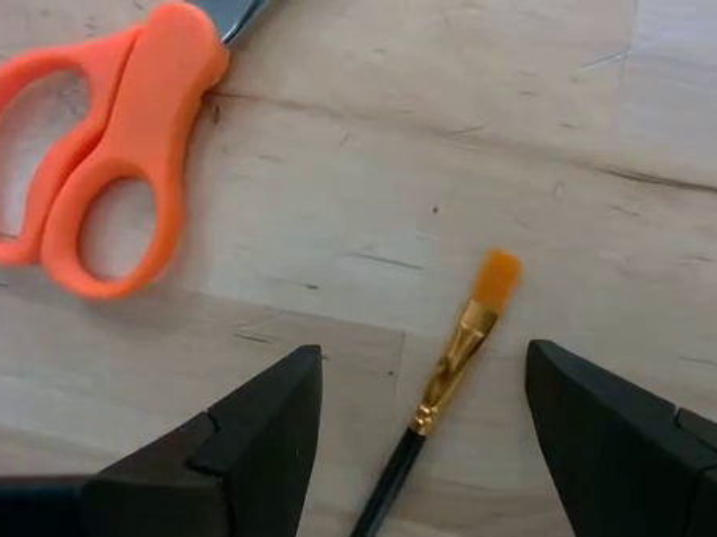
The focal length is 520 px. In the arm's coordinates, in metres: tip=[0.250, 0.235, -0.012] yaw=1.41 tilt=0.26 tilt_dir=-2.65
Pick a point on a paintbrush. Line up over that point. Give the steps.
Paintbrush: pixel (502, 268)
Where the gripper would land: (439, 359)
Gap right in the picture: about 0.014 m
Gap up in the picture: about 0.021 m
Picture right, in the arm's axes = (cos(yaw), sin(yaw)) = (cos(1.41), sin(1.41)) = (0.160, 0.987)
Picture up, in the arm's axes = (-sin(yaw), cos(yaw)) = (-0.987, 0.160)
Move = gap right * picture right + gap up * picture up = 0.014 * (0.160, 0.987) + 0.021 * (-0.987, 0.160) = (-0.018, 0.017) m
Target = tip + move = (0.250, 0.235) + (-0.018, 0.017) = (0.232, 0.252) m
Length of the move = sqrt((-0.018)^2 + 0.017^2) = 0.025 m
Lined up before the move (within 0.02 m)? 0.025 >= 0.02, so no
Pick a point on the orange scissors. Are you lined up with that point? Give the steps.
Orange scissors: pixel (152, 69)
Where the gripper would land: (439, 359)
Gap right in the picture: about -0.060 m
Gap up in the picture: about 0.063 m
Picture right, in the arm's axes = (cos(yaw), sin(yaw)) = (cos(1.41), sin(1.41)) = (0.160, 0.987)
Picture up, in the arm's axes = (-sin(yaw), cos(yaw)) = (-0.987, 0.160)
Move = gap right * picture right + gap up * picture up = -0.060 * (0.160, 0.987) + 0.063 * (-0.987, 0.160) = (-0.072, -0.049) m
Target = tip + move = (0.250, 0.235) + (-0.072, -0.049) = (0.178, 0.186) m
Length of the move = sqrt((-0.072)^2 + (-0.049)^2) = 0.087 m
Lined up (within 0.02 m)? 0.087 >= 0.02, so no
